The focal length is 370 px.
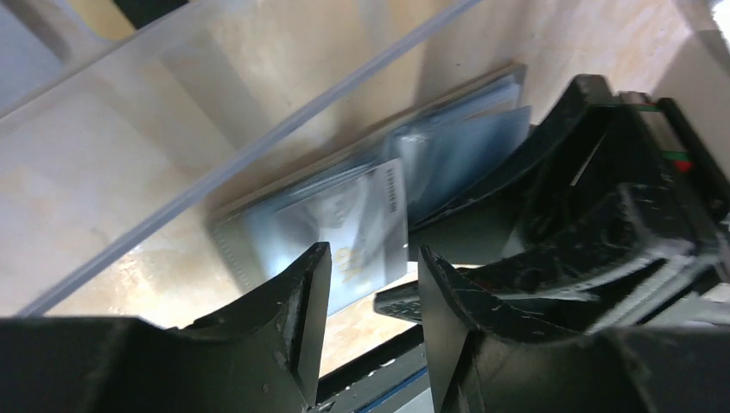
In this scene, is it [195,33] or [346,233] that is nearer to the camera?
[195,33]

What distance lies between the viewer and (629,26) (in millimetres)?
223

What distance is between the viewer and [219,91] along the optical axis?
106 mm

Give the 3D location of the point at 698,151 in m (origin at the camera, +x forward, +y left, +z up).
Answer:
(0.109, -0.100, 0.016)

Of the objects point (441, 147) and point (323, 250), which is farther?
point (441, 147)

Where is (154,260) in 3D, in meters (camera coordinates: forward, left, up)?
(0.126, 0.071, -0.018)

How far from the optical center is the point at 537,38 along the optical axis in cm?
17.6

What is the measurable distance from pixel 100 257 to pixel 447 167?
0.137m

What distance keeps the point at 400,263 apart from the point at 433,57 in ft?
0.328

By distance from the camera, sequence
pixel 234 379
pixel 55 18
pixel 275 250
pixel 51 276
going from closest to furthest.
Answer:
pixel 234 379
pixel 55 18
pixel 51 276
pixel 275 250

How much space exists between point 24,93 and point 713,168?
177 mm

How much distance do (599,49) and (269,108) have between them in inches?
8.12

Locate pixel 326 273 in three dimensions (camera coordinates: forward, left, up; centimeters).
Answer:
(13.2, 1.3, -2.4)

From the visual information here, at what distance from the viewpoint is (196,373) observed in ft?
0.148

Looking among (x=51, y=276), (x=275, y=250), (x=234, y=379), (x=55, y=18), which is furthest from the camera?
(x=275, y=250)

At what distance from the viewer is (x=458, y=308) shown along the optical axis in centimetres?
8.2

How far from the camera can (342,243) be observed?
0.165m

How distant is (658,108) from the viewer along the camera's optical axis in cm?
12.2

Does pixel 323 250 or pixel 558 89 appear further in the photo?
pixel 558 89

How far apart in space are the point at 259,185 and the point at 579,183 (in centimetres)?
12.4

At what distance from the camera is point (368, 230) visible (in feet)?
0.549

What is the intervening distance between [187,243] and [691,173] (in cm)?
16.1

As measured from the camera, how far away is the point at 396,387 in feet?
1.191
